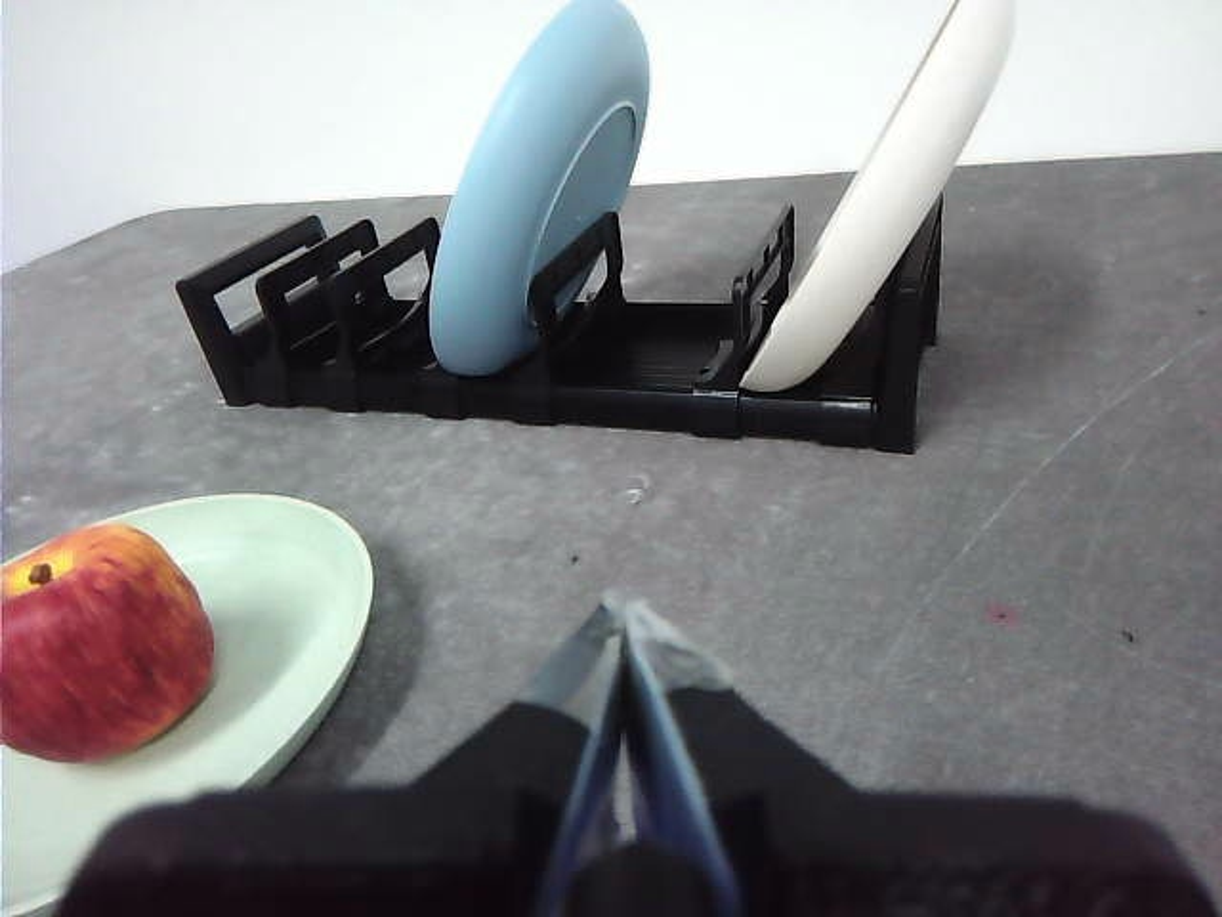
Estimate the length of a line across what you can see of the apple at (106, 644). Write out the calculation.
True size: about 7.4 cm
Edges: (106, 524), (106, 755)
Size in pixels = 755 - 524 = 231 px
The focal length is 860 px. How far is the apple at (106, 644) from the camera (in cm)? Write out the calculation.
Distance = focal length * true size / size in pixels = 860 * 7.4 / 231 = 27.5 cm
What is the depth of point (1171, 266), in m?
0.489
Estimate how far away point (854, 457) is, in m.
0.380
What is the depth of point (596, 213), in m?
0.464
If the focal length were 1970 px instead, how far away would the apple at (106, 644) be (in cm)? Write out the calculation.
Distance = focal length * true size / size in pixels = 1970 * 7.4 / 231 = 63.1 cm
